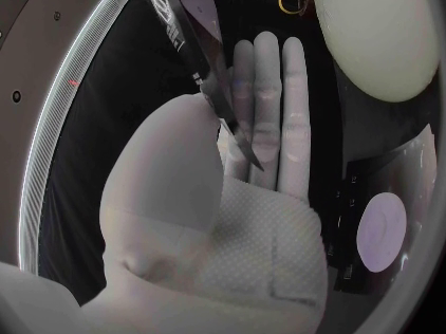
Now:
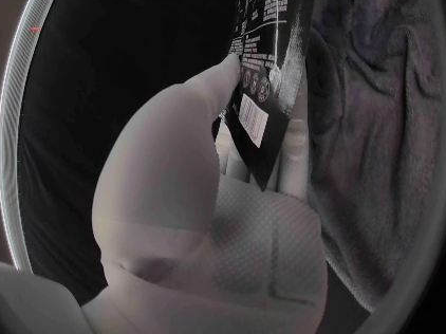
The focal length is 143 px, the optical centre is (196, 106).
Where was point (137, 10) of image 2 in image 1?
[177, 80]
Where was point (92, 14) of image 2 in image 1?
[128, 80]
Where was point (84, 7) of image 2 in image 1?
[120, 71]
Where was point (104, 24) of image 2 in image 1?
[140, 94]
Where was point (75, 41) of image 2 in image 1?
[110, 107]
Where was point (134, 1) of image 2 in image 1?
[173, 70]
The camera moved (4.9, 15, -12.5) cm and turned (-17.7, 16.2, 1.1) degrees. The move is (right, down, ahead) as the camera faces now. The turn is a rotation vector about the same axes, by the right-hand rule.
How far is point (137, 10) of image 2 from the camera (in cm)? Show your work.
In image 1: (177, 80)
Lens distortion: too large to triangulate
Depth ≈ 78.2 cm
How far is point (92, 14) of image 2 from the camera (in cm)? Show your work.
In image 1: (128, 80)
Lens distortion: too large to triangulate
Depth ≈ 79.2 cm
